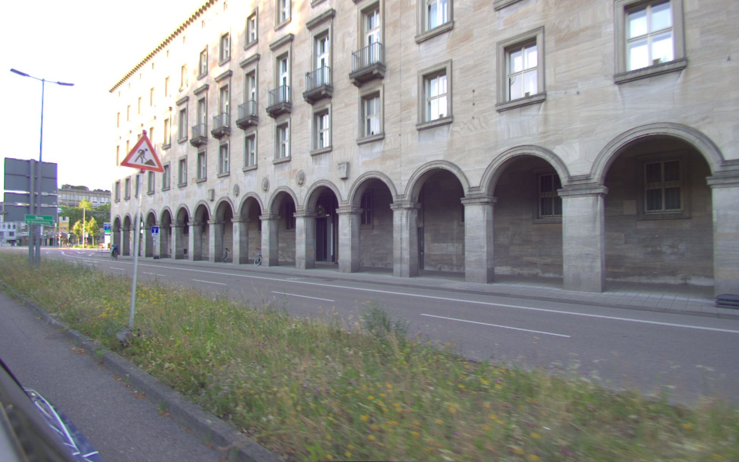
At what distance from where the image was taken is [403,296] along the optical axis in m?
12.4

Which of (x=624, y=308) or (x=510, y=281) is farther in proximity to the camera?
(x=510, y=281)

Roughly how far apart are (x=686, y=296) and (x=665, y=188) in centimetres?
475

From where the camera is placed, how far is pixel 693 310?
9378 mm

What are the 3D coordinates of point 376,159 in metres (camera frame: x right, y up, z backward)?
(0.60, 3.30, -18.51)

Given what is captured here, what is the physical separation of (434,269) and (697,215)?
10.7 meters

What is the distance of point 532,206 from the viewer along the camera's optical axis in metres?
16.9

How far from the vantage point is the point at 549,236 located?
53.9ft

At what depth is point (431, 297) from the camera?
39.9ft

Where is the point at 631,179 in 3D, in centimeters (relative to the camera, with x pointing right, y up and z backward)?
(1013, 185, -1452)

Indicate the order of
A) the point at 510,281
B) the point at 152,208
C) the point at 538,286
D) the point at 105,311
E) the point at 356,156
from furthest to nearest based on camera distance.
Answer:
the point at 152,208 > the point at 356,156 > the point at 510,281 > the point at 538,286 > the point at 105,311

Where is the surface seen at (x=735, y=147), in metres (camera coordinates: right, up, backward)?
(9.82, 2.12, -10.15)

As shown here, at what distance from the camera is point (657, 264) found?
45.7ft

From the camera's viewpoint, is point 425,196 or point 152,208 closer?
point 425,196

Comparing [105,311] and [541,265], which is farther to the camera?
[541,265]

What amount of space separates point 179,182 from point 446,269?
25691mm

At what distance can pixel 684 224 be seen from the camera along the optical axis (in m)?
13.5

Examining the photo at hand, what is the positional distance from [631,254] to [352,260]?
11.9 metres

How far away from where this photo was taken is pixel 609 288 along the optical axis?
12.8 m

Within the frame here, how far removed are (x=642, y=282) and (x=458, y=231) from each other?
7.79 metres

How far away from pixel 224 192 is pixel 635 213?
82.0 feet

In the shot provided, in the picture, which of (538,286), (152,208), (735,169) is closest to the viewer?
(735,169)

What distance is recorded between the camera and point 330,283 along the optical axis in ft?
54.8
